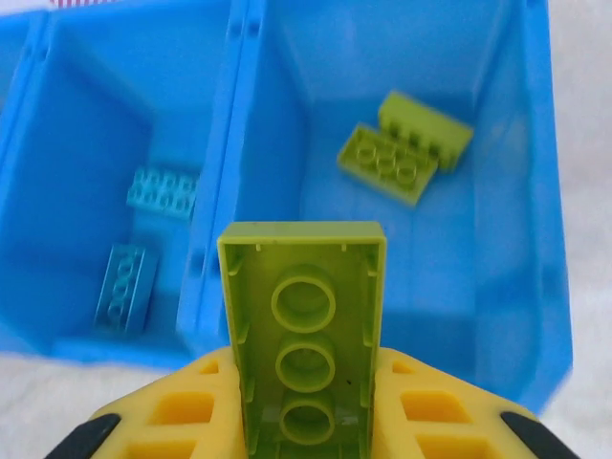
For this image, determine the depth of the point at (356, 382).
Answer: About 0.073 m from the camera.
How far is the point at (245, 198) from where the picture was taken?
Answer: I'd say 0.194 m.
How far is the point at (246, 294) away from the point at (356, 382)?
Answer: The distance is about 0.028 m.
